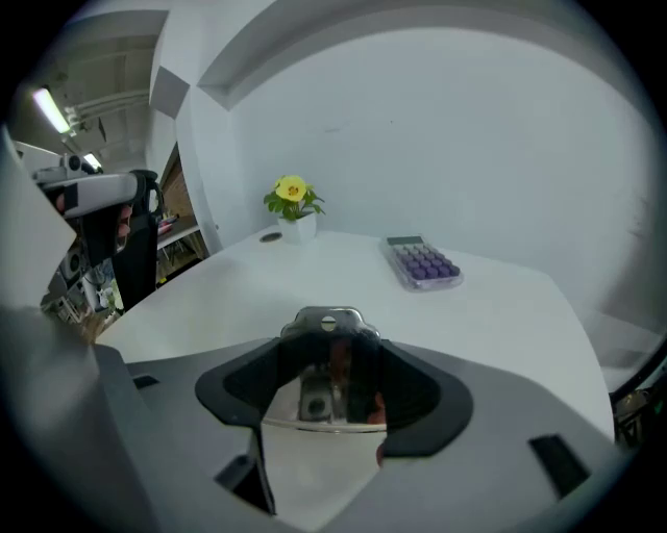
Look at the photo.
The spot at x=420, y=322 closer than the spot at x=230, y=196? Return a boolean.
true
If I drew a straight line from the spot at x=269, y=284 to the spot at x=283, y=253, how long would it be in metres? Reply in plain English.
Just about 0.106 metres.
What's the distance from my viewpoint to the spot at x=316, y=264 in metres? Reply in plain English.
Estimated at 0.290 metres.
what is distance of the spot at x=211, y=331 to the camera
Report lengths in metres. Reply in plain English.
Depth: 0.170 metres.
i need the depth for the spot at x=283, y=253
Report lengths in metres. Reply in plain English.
About 0.338 metres from the camera.
